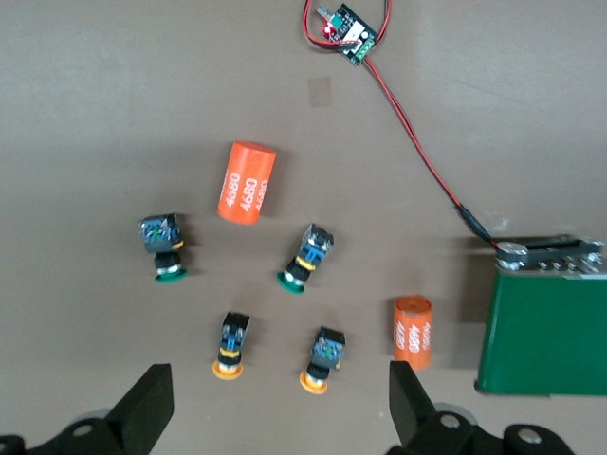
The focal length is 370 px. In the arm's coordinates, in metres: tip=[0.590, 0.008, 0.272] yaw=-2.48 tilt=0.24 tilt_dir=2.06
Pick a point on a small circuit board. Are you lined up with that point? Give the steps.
Small circuit board: pixel (344, 26)
Spot straight below the gripper: (307, 207)
Gap right in the image ≈ 0.041 m
Gap up in the image ≈ 0.187 m
Image right, in the arm's axes = (cos(yaw), sin(yaw)) = (cos(-2.48), sin(-2.48)) = (-0.789, -0.614)
Image up, in the arm's axes = (-sin(yaw), cos(yaw)) = (0.614, -0.789)
Move = gap right · image right + gap up · image up = 0.041 · (-0.789, -0.614) + 0.187 · (0.614, -0.789) = (0.082, -0.173) m
Target = tip + move = (0.590, 0.008) + (0.082, -0.173) = (0.672, -0.165) m
Distance to move = √(0.082² + (-0.173)²) = 0.191 m
Lined up (within 0.02 m)? 0.191 ≥ 0.02, so no
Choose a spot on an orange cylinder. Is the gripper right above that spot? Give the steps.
Orange cylinder: pixel (251, 160)
Spot straight below the gripper: (307, 207)
Gap right in the image ≈ -0.055 m
Gap up in the image ≈ 0.060 m
Image right, in the arm's axes = (cos(yaw), sin(yaw)) = (cos(-2.48), sin(-2.48)) = (-0.789, -0.614)
Image up, in the arm's axes = (-sin(yaw), cos(yaw)) = (0.614, -0.789)
Move = gap right · image right + gap up · image up = -0.055 · (-0.789, -0.614) + 0.060 · (0.614, -0.789) = (0.080, -0.014) m
Target = tip + move = (0.590, 0.008) + (0.080, -0.014) = (0.670, -0.006) m
Distance to move = √(0.080² + (-0.014)²) = 0.081 m
Lined up (within 0.02 m)? 0.081 ≥ 0.02, so no
